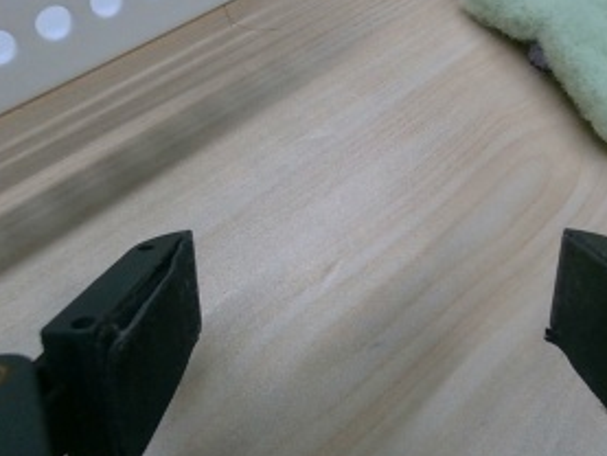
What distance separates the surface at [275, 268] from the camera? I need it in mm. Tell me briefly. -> The depth is 124 millimeters.
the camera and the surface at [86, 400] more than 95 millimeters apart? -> no
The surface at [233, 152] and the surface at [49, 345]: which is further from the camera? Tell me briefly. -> The surface at [233, 152], by depth.
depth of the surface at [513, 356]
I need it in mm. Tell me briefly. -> Estimated at 119 millimeters.
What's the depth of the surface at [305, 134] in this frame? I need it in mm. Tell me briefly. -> I'd say 145 millimeters.
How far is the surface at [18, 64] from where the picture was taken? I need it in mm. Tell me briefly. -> I'd estimate 126 millimeters.
